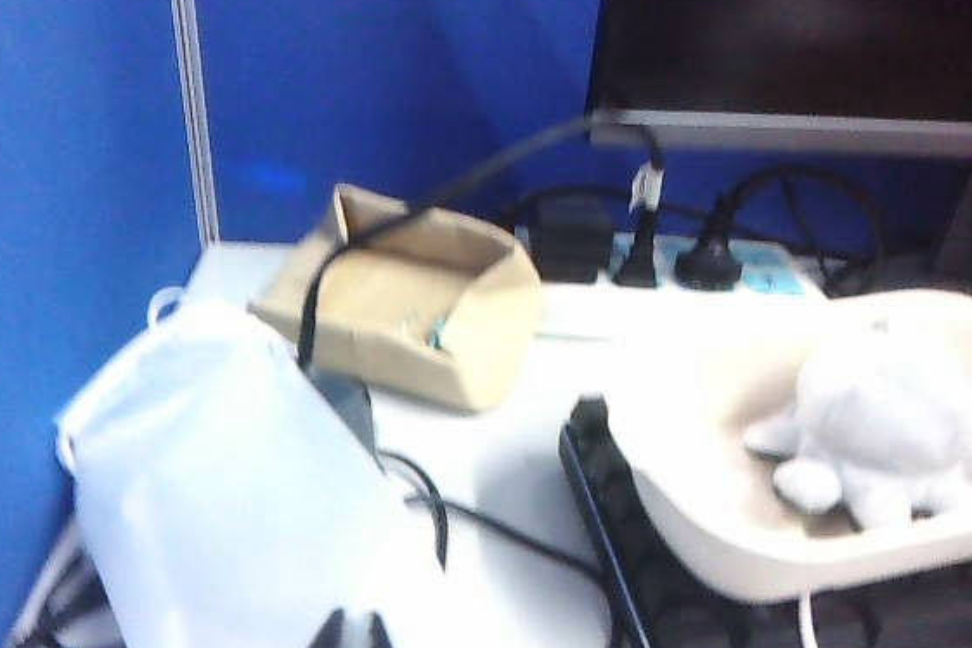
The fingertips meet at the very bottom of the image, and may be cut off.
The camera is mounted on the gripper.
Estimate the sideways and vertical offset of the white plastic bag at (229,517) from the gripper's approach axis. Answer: 5.9cm to the left, 10.7cm down
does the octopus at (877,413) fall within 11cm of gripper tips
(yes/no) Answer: no
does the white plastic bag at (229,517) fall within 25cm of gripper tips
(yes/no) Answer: yes
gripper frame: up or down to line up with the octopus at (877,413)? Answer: down
